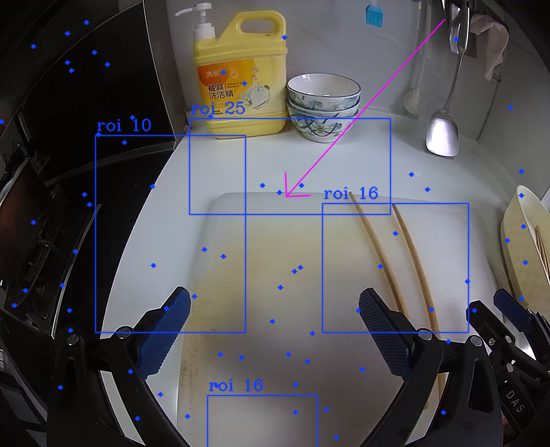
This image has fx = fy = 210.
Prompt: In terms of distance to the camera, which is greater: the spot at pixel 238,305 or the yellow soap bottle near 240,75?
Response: the yellow soap bottle near 240,75

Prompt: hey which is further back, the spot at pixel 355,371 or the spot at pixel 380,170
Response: the spot at pixel 380,170

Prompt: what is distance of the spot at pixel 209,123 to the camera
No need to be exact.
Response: 0.31 m

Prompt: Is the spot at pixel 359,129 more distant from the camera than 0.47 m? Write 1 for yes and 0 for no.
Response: 0

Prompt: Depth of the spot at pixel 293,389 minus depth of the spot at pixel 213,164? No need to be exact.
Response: -0.17 m

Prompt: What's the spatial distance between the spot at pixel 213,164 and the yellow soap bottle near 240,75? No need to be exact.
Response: 0.14 m

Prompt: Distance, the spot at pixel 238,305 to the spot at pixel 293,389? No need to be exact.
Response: 0.08 m

